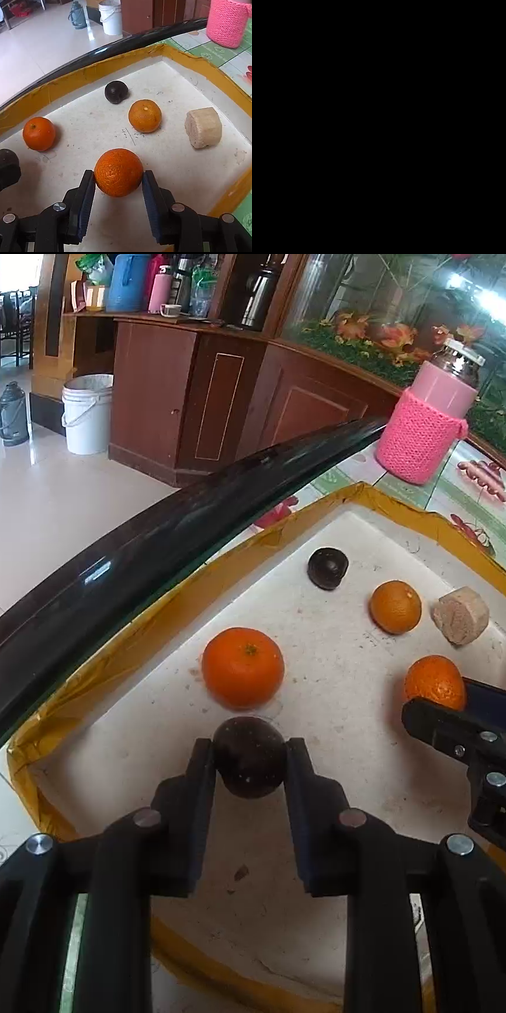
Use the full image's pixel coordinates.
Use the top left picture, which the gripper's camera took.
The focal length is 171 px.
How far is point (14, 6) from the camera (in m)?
2.466
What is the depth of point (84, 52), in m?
1.503
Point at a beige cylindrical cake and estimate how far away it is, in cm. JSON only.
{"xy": [203, 127], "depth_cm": 13.1}
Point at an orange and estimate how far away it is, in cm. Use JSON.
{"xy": [118, 171], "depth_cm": 10.8}
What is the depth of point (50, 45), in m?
1.667
